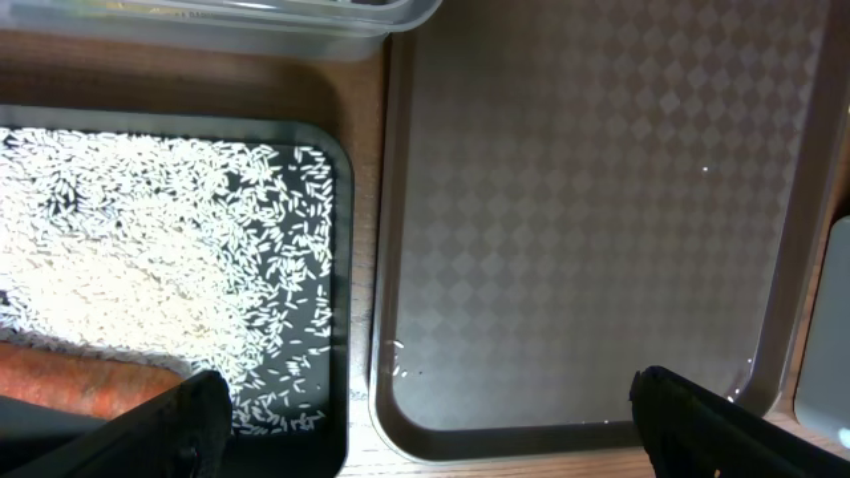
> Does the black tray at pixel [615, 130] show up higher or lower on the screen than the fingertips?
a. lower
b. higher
b
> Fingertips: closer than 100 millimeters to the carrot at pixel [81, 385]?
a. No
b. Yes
a
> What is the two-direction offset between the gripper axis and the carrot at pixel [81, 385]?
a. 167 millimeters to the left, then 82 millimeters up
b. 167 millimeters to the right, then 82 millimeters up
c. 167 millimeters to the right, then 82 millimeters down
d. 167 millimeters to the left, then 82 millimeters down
d
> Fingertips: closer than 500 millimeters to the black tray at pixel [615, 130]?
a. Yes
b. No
a
